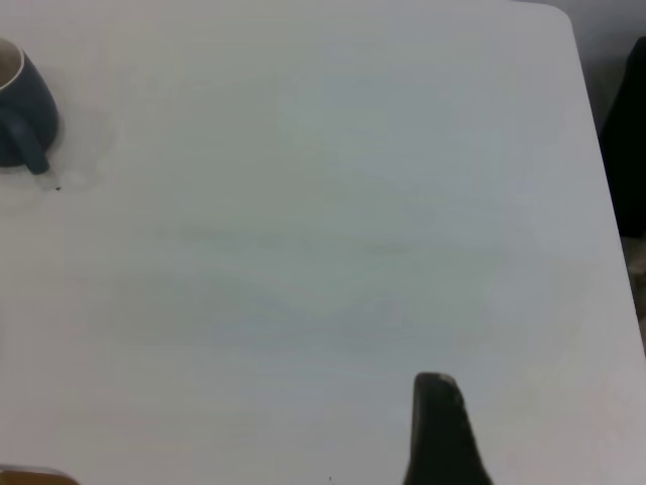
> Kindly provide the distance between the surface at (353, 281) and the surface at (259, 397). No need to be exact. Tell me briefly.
Roughly 12 centimetres.
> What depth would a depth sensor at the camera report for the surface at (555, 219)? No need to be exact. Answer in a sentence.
I'd estimate 56 centimetres.
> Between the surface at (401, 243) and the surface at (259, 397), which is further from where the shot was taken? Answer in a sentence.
It's the surface at (401, 243).
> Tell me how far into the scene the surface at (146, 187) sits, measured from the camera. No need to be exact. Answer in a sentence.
It's about 56 centimetres away.
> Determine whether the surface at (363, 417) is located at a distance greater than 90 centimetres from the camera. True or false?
false
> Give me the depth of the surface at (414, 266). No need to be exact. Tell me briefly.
Depth: 53 centimetres.
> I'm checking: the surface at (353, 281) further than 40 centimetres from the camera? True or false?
true
